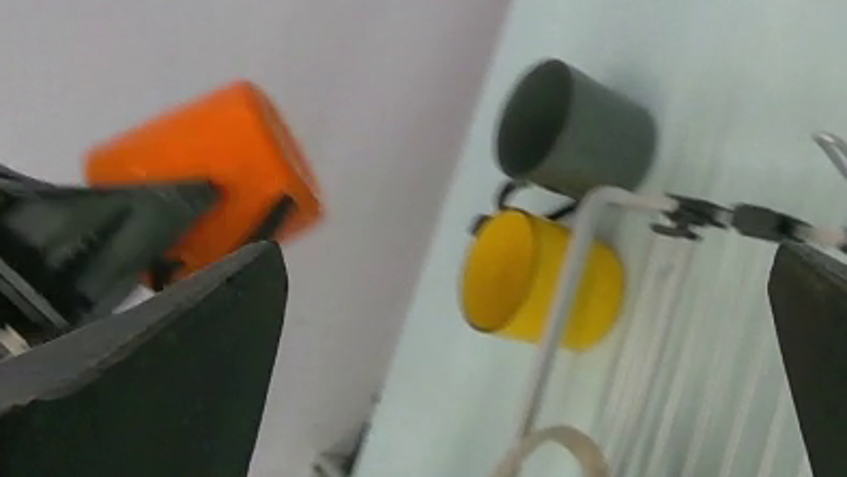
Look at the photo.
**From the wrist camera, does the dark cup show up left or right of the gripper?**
right

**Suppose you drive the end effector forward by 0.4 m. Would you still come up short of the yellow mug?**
No.

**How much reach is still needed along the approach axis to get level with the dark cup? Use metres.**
0.28

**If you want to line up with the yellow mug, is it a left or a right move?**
left

